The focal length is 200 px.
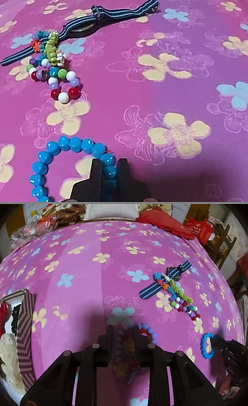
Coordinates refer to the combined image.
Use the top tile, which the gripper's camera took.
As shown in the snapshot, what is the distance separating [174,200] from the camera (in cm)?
11.1

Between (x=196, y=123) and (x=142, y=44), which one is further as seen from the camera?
(x=142, y=44)

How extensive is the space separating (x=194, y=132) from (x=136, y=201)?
0.078 m

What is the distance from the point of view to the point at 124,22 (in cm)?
24.6

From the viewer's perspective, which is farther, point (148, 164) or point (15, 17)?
point (15, 17)

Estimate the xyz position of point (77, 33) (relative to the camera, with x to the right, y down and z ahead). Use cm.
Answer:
(-5.5, -8.4, 22.8)

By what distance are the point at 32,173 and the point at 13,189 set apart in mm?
21

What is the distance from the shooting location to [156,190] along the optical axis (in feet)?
0.383

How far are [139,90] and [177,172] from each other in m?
0.078

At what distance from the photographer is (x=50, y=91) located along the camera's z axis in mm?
180

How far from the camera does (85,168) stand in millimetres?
130

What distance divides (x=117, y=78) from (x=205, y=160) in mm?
104

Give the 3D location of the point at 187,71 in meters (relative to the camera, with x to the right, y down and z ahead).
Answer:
(0.060, -0.028, 0.180)

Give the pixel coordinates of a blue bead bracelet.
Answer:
(52,154)

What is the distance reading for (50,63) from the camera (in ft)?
0.622

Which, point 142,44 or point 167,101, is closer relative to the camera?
point 167,101

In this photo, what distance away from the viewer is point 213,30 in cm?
22.3

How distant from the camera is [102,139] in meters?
0.143
